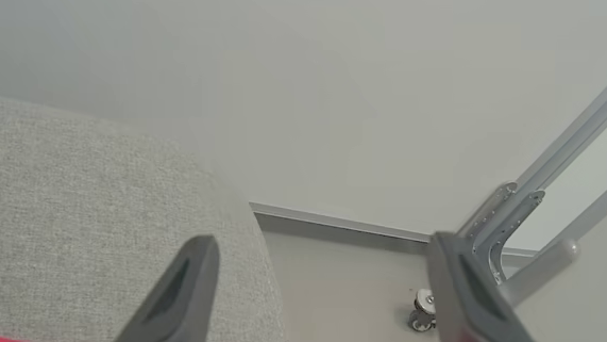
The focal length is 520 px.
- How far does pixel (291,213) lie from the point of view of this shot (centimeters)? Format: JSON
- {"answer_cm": 83.9}
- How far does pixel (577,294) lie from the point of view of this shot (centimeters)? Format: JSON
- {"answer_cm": 77.7}
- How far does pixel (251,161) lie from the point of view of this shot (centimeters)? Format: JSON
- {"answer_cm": 74.5}
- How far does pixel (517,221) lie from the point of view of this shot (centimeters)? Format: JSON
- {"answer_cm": 94.6}
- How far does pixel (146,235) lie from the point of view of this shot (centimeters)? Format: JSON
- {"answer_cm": 28.9}
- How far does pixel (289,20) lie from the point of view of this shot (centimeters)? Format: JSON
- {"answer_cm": 60.6}
